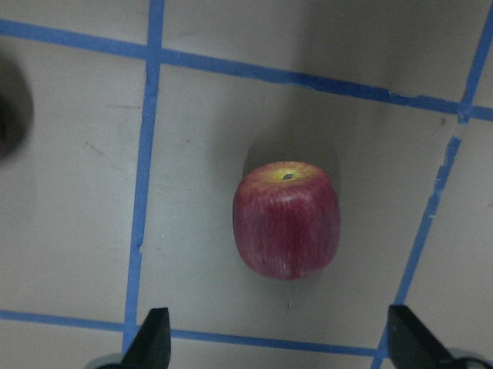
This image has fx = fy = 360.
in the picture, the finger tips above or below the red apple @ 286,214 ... below
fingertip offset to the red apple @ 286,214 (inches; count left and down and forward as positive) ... [-0.4, -1.3, 2.5]
